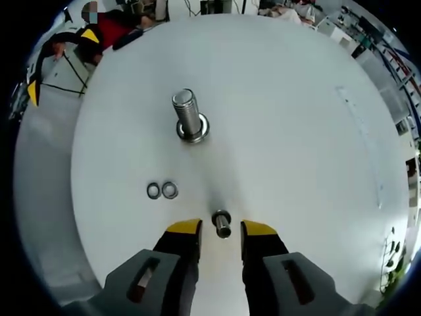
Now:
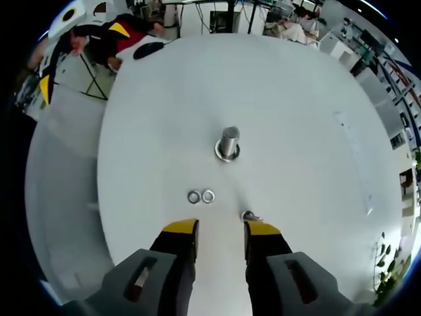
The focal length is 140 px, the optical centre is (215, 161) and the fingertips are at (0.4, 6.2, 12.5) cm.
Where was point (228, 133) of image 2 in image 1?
[176, 99]
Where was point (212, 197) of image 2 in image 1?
[175, 190]
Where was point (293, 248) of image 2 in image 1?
[289, 249]
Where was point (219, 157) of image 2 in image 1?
[182, 137]
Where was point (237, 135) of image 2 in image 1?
[189, 100]
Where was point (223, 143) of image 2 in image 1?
[181, 117]
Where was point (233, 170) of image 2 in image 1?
[204, 155]
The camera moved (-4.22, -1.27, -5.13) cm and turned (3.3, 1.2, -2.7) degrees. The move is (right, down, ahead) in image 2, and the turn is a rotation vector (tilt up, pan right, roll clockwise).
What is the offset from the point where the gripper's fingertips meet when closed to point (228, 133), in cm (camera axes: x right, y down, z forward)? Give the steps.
In image 1: (176, 99)
Lens distortion: small
Without the rotation = (176, 99) rotated by (-3.3, -1.2, 2.7) degrees = (177, 106)
Parallax in x = 177 - 228 = -51 px
Pixels from centre = 177 - 215 = -38 px
Depth = (focal length * move right - pixels from centre * move ahead) / parallax = (140 * (-4.22) - (-38) * (-5.13)) / (-51) = (-590.8 - 194.94) / (-51) = -785.74 / (-51) = 15.4 cm
Right of the camera = (x - centre x) * depth / focal length = (228 - 215) * 15.4 / 140 = 1.4 cm
Down from the camera = (y - centre y) * depth / focal length = (133 - 161) * 15.4 / 140 = -3.1 cm
From the fingertips = (right, down, depth) - fingertips = (1.4, -3.1, 15.4) - (0.4, 6.2, 12.5) = (1.0, -9.3, 2.9) cm
Between the fingers? no
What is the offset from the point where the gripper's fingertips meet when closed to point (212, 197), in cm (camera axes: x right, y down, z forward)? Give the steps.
In image 1: (175, 190)
Lens distortion: small
Without the rotation = (175, 190) rotated by (-3.3, -1.2, 2.7) degrees = (170, 197)
Parallax in x = 170 - 212 = -42 px
Pixels from centre = 170 - 215 = -45 px
Depth = (focal length * move right - pixels from centre * move ahead) / parallax = (140 * (-4.22) - (-45) * (-5.13)) / (-42) = (-590.8 - 230.85) / (-42) = -821.65 / (-42) = 19.6 cm
Right of the camera ≈ -0.5 cm
Down from the camera ≈ 5.2 cm
From the fingertips = (right, down, depth) - fingertips = (-0.5, 5.2, 19.6) - (0.4, 6.2, 12.5) = (-0.9, -1.0, 7.1) cm
Between the fingers? no
